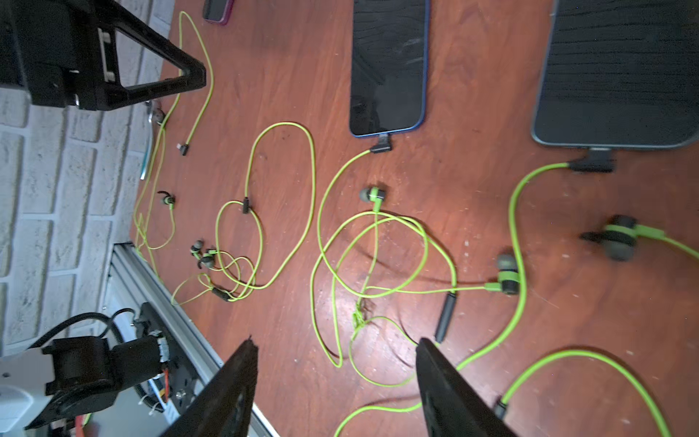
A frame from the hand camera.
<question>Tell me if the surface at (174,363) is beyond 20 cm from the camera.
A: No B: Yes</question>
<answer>B</answer>
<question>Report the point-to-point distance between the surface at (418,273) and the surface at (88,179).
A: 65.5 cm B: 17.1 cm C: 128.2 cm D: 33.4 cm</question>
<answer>A</answer>
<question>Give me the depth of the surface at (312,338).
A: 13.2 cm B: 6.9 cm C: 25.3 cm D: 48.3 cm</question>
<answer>C</answer>
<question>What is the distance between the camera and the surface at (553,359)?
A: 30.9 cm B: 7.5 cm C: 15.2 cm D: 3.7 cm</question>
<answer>C</answer>
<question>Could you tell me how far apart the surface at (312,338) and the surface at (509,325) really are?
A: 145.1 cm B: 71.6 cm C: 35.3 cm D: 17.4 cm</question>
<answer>D</answer>
